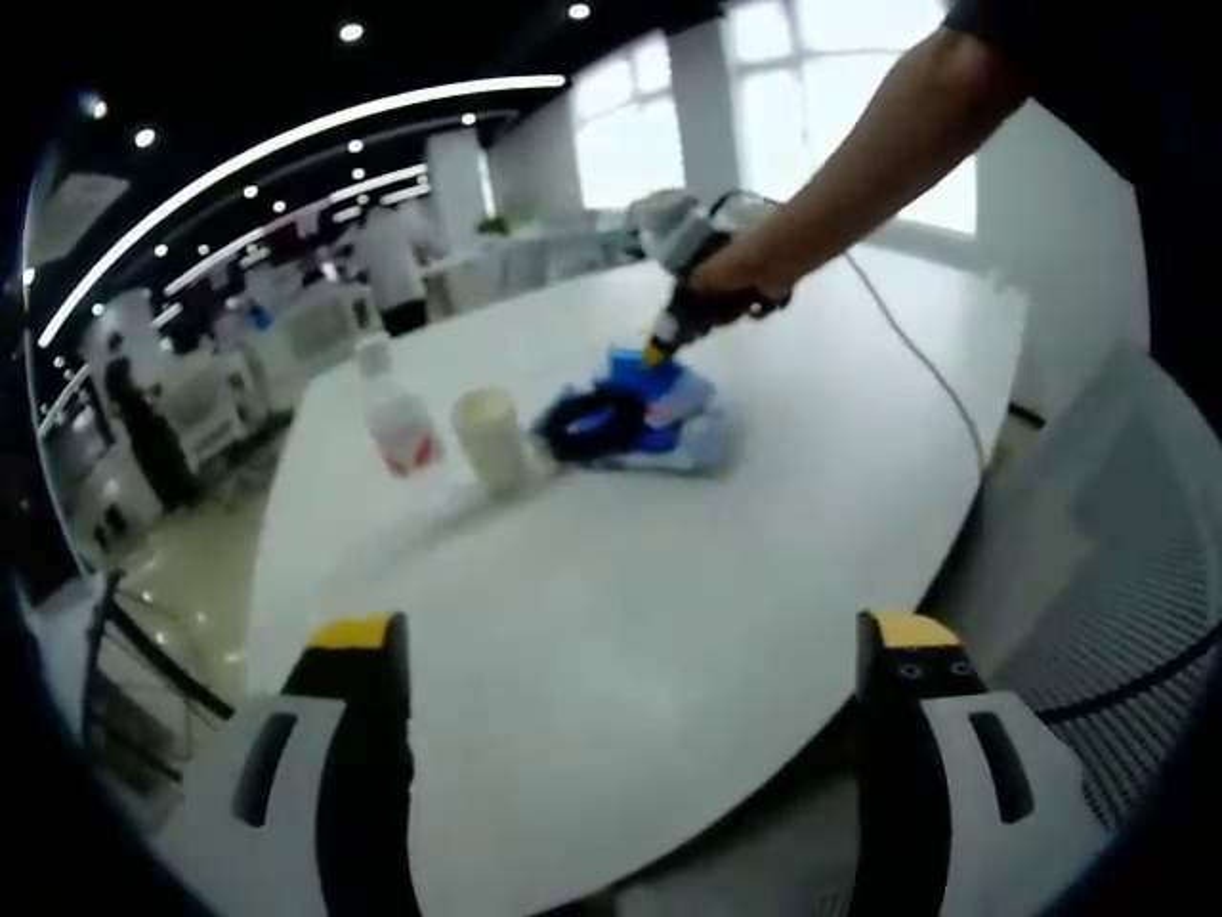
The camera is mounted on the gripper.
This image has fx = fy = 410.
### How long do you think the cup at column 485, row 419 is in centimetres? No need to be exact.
11cm

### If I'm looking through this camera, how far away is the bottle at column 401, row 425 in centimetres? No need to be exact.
29cm

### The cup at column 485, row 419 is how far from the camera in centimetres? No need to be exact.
33cm

